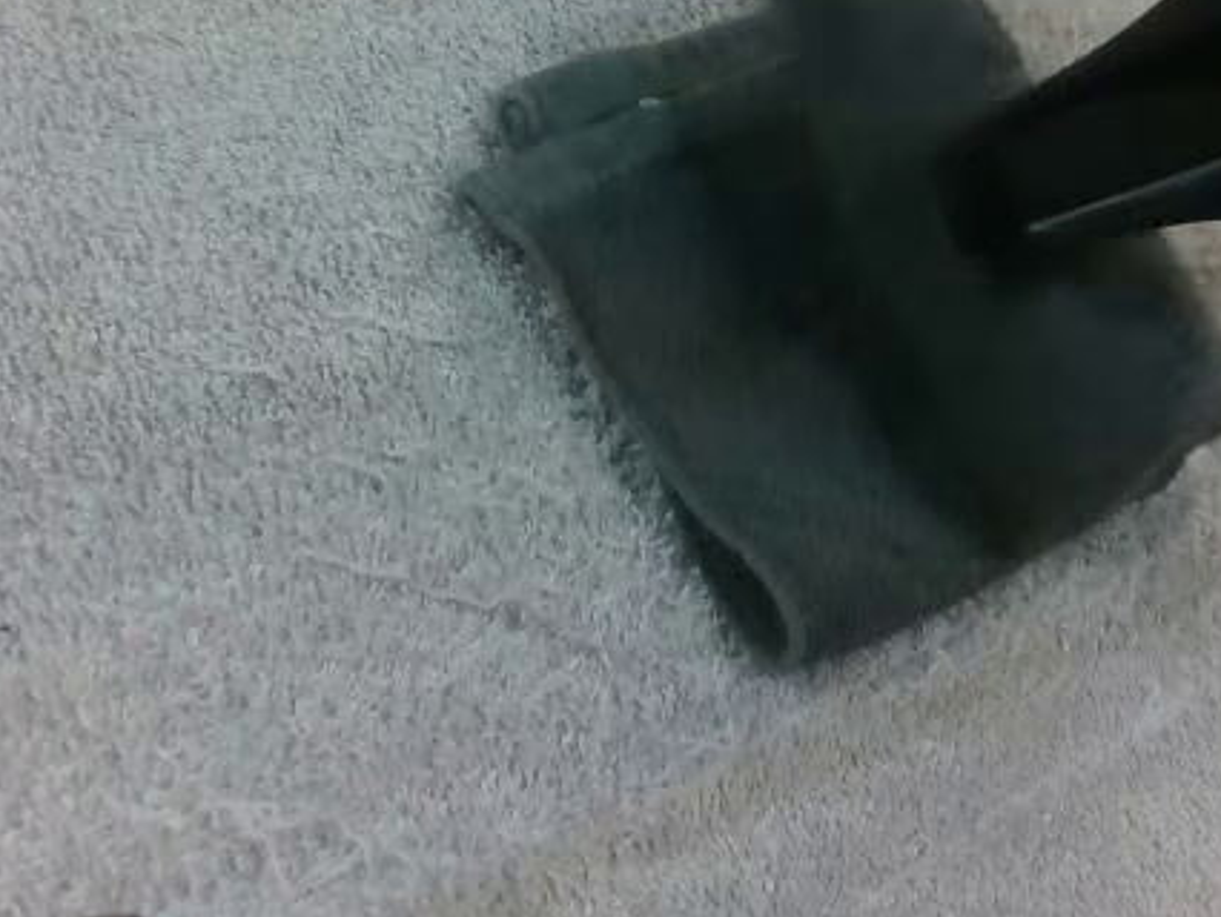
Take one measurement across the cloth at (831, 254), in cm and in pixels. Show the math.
Actual size ~ 12.9 cm
Endpoints: (689, 41), (1030, 553)
Size in pixels = sqrt((1030 - 689)**2 + (553 - 41)**2) = 615 px
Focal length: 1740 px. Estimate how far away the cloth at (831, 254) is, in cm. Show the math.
Distance from the camera = focal length * actual size / size in pixels = 1740 * 12.9 / 615 = 36.5 cm
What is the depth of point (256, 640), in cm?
29.3
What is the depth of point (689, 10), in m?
0.39
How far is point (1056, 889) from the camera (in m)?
0.34
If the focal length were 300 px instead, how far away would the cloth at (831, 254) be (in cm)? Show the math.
Distance from the camera = focal length * actual size / size in pixels = 300 * 12.9 / 615 = 6.3 cm
